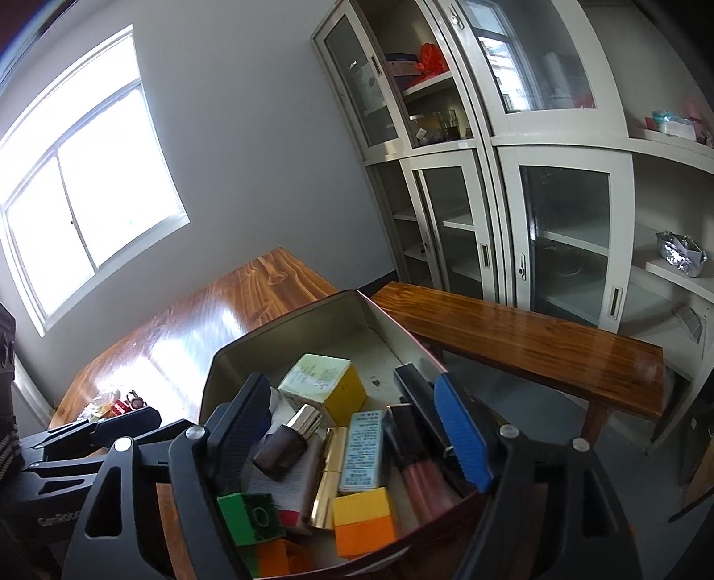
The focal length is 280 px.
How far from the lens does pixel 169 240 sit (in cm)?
113.7

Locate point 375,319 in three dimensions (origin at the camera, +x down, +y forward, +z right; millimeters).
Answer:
(15, 286, 24)

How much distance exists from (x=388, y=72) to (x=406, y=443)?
4.081 ft

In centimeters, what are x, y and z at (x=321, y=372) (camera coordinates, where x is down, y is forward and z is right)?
(5.3, 21.3, -2.4)

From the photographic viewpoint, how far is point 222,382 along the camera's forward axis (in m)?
0.259

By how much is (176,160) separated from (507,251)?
1523mm

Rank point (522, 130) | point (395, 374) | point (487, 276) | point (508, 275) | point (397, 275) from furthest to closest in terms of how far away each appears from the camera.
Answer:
point (397, 275), point (487, 276), point (508, 275), point (522, 130), point (395, 374)

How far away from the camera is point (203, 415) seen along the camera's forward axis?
193 mm

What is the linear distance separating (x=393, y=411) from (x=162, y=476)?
0.143 meters

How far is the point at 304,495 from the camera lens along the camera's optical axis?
0.142m

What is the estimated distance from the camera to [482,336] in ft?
2.196

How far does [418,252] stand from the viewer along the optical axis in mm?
1566

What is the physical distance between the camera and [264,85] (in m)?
1.041

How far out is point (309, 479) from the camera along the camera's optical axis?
0.505ft

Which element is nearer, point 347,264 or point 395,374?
point 395,374

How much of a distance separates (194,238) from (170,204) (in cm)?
26.3

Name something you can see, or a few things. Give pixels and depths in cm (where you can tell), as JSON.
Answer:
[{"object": "bright sliding window", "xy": [85, 178]}, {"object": "bare grey wall", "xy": [250, 133], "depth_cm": 112.1}]

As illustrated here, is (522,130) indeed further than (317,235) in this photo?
No
